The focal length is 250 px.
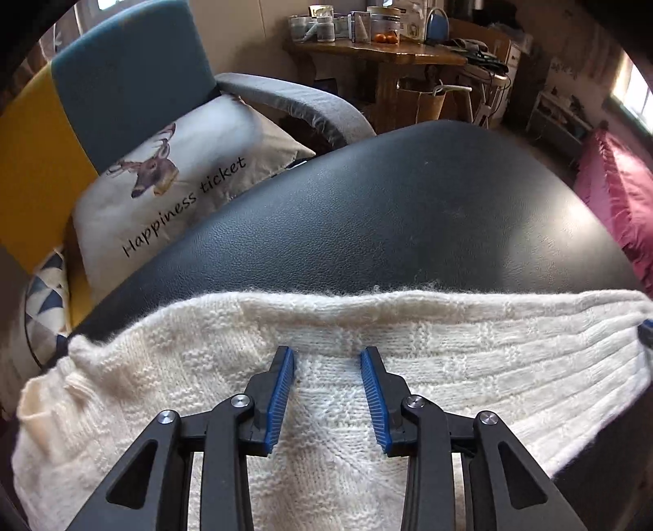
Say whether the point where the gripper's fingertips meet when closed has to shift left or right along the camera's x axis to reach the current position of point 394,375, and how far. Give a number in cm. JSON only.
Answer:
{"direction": "right", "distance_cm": 2.8}

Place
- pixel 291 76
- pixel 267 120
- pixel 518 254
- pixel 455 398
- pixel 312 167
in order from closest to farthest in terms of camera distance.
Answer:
1. pixel 455 398
2. pixel 518 254
3. pixel 312 167
4. pixel 267 120
5. pixel 291 76

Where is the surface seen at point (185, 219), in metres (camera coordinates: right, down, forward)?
(-0.250, -0.116, 0.395)

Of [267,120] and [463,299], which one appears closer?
[463,299]

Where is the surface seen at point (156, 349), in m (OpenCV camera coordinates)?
(-0.091, 0.035, 0.112)

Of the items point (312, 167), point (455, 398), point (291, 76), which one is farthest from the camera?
point (291, 76)

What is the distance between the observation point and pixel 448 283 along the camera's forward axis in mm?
145

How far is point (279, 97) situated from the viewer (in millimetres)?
350

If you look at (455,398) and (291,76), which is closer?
(455,398)

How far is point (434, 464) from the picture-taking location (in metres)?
0.049

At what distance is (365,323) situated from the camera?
13.1cm

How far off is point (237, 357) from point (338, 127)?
32.0cm

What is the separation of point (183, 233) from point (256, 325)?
1.224 feet

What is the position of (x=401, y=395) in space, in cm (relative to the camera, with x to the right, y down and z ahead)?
(2.8, 4.0, 8.2)

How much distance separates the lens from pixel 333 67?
2.552 feet

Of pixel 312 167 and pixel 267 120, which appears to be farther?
pixel 267 120

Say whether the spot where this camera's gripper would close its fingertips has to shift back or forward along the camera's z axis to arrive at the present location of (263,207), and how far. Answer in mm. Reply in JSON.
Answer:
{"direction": "forward", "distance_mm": 55}

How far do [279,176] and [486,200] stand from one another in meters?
0.188

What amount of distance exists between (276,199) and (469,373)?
18.1cm

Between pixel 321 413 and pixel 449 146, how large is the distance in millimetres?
284

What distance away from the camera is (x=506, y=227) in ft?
0.552

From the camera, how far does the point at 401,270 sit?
0.152 metres

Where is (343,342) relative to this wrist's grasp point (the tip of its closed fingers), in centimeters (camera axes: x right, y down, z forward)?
(1.0, -0.5, -0.3)

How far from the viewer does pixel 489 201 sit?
184mm

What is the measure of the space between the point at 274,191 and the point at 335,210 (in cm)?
5.6

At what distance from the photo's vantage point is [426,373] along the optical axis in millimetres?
121

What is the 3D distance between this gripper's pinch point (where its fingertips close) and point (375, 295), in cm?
4.0
